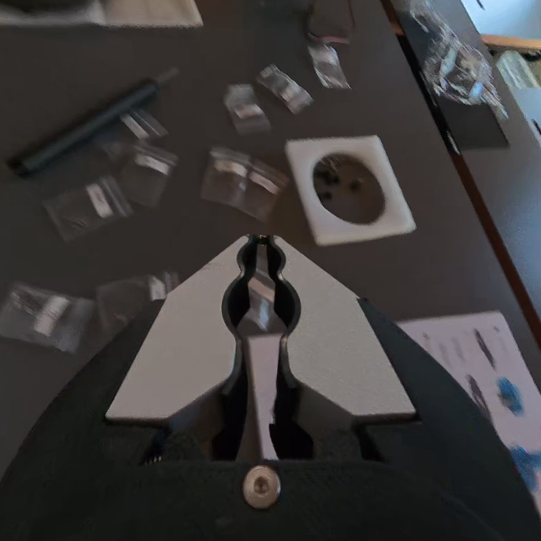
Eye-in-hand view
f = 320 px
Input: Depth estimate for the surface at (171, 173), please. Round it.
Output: Around 30 centimetres
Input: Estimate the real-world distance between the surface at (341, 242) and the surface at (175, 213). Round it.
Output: Around 17 centimetres
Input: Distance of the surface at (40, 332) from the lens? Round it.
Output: Around 23 centimetres
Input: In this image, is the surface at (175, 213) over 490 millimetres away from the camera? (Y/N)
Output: N
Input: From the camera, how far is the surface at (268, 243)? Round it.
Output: Around 13 centimetres
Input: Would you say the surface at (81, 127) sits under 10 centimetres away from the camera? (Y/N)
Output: N
